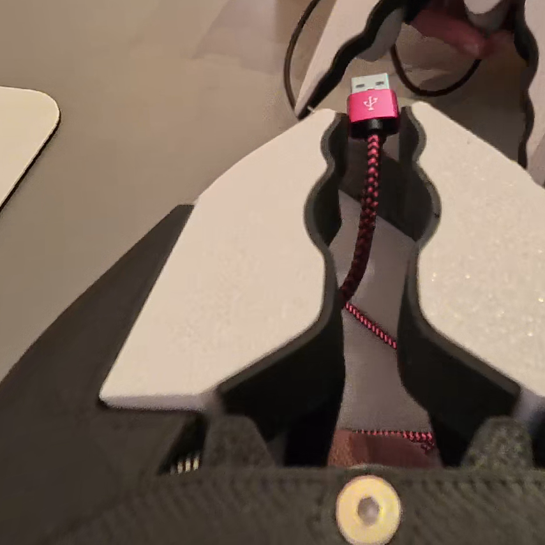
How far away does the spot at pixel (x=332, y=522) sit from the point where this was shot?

Its depth is about 2.2 in.

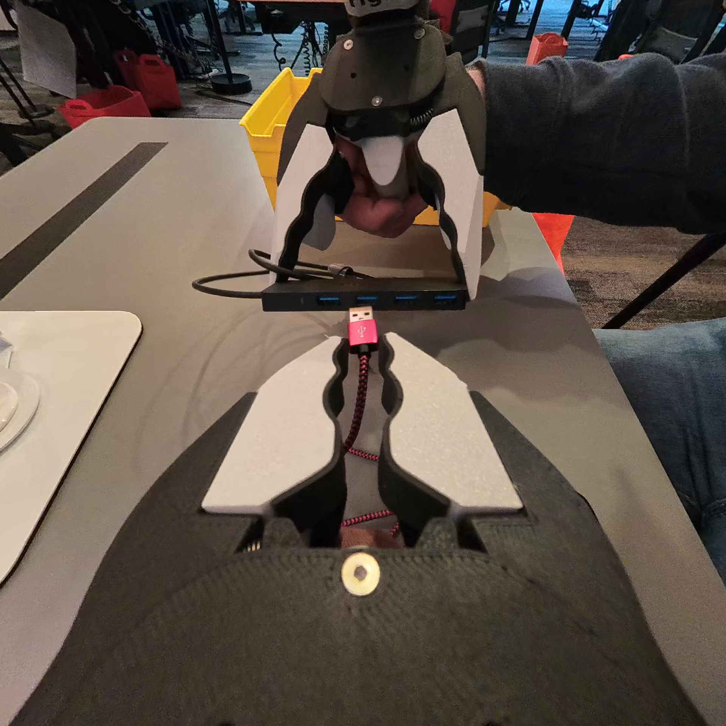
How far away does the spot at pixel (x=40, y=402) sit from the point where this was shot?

Its depth is about 9.1 in.

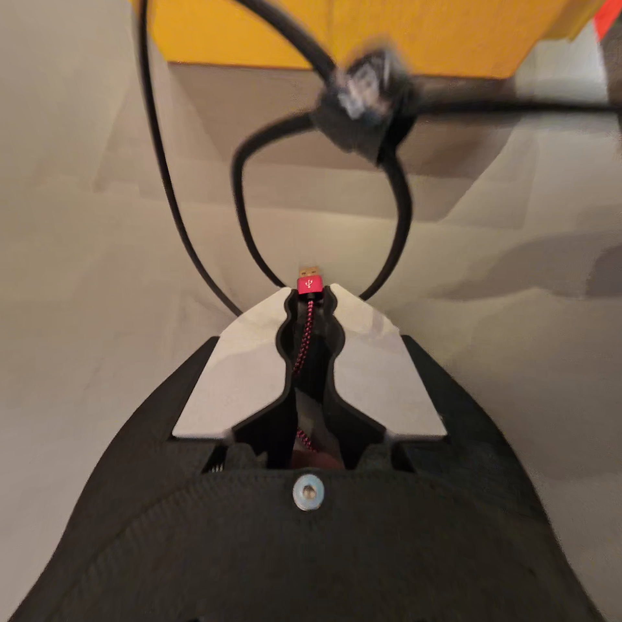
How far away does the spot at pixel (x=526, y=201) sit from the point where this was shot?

Its depth is about 6.7 in.

